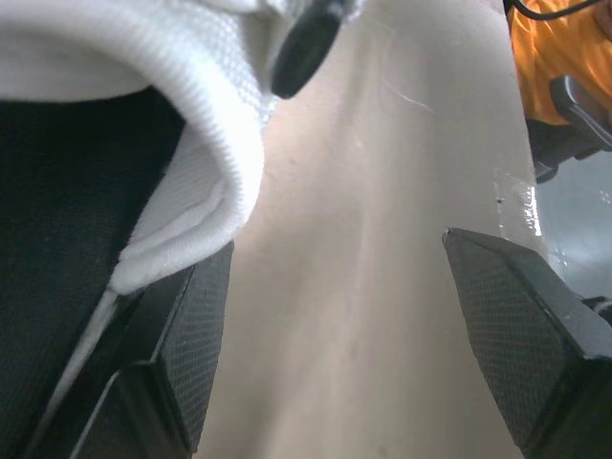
Tell me the distance from the viewpoint to the spot at (x=120, y=267). I need it in cm. Answer: 6.5
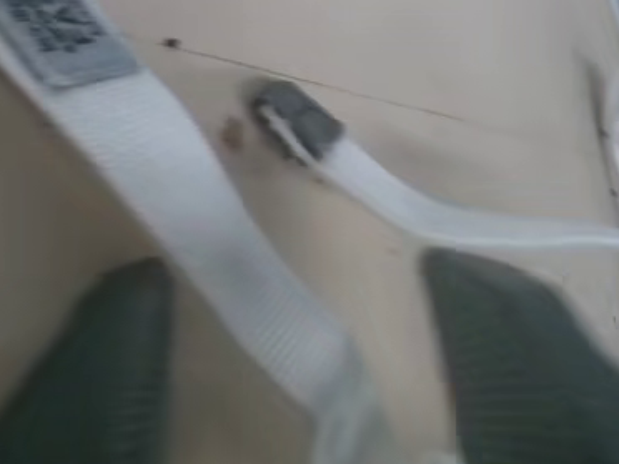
Tell me the distance from the viewpoint to the spot at (x=108, y=153). I need it in cm. Answer: 8.6
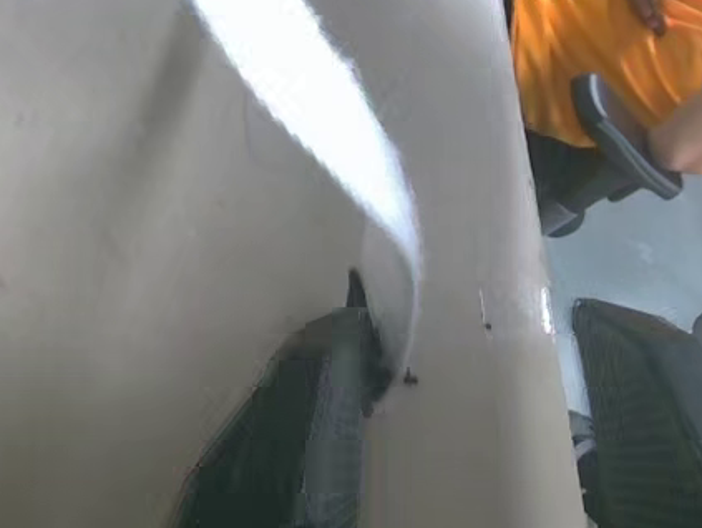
Tell me the distance from the viewpoint to the spot at (x=156, y=304). I need it in cm. Answer: 10.0
